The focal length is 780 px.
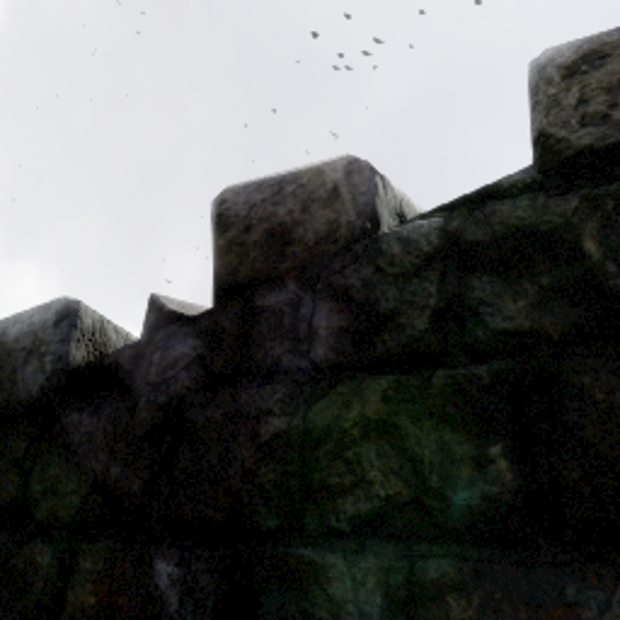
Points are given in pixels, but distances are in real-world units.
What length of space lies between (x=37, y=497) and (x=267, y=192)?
1.33 m

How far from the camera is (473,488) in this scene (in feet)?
6.41

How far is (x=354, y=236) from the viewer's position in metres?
2.49

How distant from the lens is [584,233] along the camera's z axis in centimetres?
209

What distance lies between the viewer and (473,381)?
6.80 feet

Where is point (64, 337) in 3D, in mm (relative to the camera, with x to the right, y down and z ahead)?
(-962, 105, 2971)

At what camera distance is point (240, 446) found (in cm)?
235

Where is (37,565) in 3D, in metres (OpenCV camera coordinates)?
(-0.90, 0.83, 2.56)

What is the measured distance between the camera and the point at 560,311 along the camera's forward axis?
204 centimetres

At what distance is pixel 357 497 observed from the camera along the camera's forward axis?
2.10m

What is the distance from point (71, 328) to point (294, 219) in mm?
1036

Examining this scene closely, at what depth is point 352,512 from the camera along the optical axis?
2.08 m

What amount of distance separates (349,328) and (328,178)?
537 mm

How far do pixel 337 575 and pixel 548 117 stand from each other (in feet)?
4.56

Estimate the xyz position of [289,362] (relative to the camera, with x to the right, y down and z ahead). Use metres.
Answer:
(-0.07, 0.15, 2.40)

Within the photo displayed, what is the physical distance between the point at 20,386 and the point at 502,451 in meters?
1.88

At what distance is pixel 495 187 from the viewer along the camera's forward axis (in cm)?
230

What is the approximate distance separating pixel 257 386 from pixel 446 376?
609 millimetres
